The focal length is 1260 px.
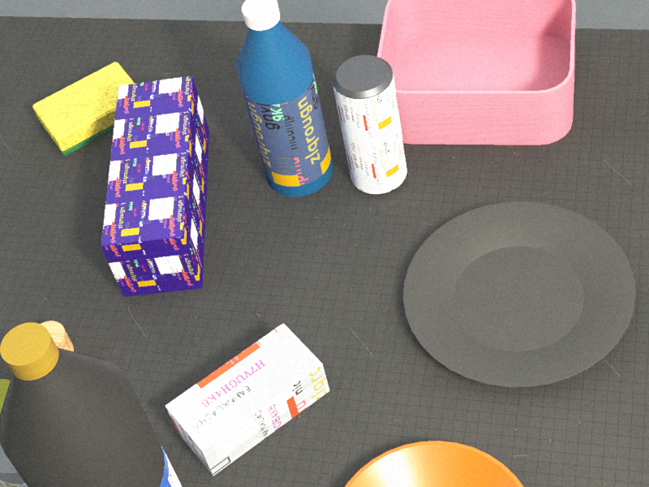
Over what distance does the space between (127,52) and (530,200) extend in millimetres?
479

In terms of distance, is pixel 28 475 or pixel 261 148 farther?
pixel 261 148

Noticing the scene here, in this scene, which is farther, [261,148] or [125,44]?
[125,44]

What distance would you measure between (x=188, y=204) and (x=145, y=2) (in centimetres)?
171.0

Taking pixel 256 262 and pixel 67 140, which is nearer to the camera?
pixel 256 262

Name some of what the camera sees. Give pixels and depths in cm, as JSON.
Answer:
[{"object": "can", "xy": [370, 123], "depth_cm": 109.7}, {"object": "box", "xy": [156, 188], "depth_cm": 111.7}]

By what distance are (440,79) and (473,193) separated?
15.1 centimetres

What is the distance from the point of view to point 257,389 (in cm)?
100.9

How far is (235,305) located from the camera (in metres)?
1.119

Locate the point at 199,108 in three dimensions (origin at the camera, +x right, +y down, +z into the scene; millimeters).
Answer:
(-121, -130, 1218)

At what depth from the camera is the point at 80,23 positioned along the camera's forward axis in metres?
1.394

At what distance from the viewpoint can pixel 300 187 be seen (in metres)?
1.179

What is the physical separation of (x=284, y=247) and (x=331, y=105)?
7.14 inches

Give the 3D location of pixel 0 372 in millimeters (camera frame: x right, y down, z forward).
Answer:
(-286, 113, 1111)

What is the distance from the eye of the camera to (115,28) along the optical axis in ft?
4.529

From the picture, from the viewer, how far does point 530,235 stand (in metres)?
1.110

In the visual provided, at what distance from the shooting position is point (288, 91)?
3.558ft

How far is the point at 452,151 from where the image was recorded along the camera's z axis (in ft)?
3.923
